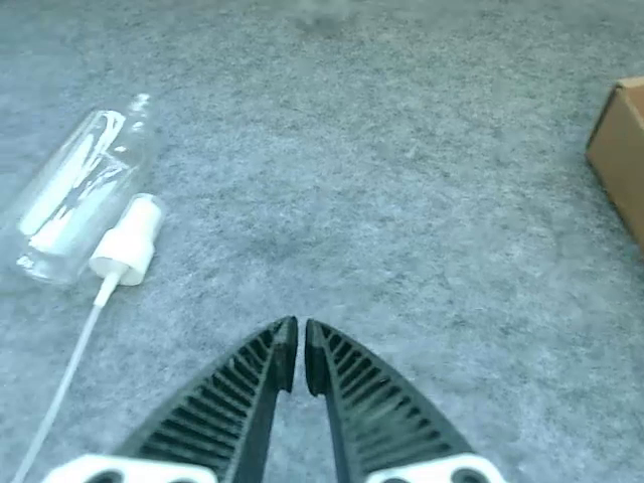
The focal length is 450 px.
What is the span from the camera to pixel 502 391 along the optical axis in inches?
6.61

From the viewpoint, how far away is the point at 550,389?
0.167 metres

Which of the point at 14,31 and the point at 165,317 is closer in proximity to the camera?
the point at 165,317

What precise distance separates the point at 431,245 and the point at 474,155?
6.4 centimetres

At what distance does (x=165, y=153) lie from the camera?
0.263 m

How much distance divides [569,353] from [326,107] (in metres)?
0.187

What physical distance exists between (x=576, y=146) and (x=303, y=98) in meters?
0.158

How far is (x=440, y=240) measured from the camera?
0.689ft

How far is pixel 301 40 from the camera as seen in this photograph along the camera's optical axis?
323 millimetres

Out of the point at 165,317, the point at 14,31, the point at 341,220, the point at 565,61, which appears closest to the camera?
the point at 165,317

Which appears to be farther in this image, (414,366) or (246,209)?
(246,209)

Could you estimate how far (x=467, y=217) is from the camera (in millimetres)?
217

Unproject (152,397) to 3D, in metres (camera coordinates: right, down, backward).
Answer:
(-0.070, 0.061, -0.177)

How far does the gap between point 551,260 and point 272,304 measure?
12.4 centimetres

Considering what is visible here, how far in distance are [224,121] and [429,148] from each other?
12.3 cm

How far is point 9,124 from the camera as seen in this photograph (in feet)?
0.964

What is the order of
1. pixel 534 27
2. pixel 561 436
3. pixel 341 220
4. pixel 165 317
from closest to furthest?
pixel 561 436 → pixel 165 317 → pixel 341 220 → pixel 534 27

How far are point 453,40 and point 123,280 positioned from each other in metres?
0.254

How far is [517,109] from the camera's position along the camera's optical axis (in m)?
0.260

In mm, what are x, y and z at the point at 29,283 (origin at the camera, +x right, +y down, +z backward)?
(-144, 20, -216)

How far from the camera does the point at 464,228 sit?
0.213m

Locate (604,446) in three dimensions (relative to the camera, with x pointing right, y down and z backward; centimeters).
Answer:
(9.2, 6.9, -15.4)

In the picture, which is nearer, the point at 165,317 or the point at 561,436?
the point at 561,436
